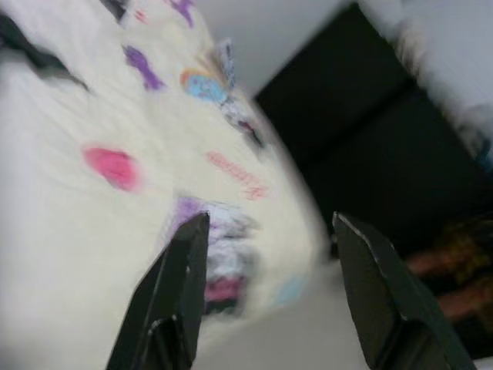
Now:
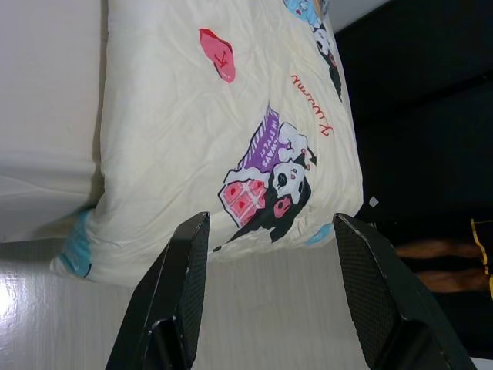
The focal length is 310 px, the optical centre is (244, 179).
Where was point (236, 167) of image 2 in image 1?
hidden
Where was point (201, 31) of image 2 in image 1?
[87, 152]
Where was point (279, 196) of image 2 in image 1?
[216, 278]
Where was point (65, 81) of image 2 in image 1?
out of view
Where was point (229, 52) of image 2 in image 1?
[124, 160]
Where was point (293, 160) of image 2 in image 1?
[224, 236]
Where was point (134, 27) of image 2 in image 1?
[2, 176]
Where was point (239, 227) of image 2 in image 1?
hidden
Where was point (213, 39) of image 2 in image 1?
[103, 155]
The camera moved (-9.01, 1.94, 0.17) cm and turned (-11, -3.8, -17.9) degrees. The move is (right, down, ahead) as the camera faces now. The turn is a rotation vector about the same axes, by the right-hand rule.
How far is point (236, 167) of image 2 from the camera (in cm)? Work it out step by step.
Match in image 1: hidden, so can't triangulate
Estimated depth ≈ 38.3 cm
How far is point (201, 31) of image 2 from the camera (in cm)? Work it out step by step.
Match in image 1: (87, 152)
Lens distortion: small
Corrected for the turn = (87, 152) rotated by (11, 3.8, 17.9) degrees = (130, 47)
Disparity in x = 130 − 201 = -71 px
Pixels from centre = 130 − 244 = -114 px
Depth = (focal length × move right − pixels from centre × move ahead) ÷ disparity = (310 × (-9.01) − (-114) × 0.17) ÷ (-71) = (-2793.1 − (-19.38)) ÷ (-71) = -2773.72 ÷ (-71) = 39.1 cm
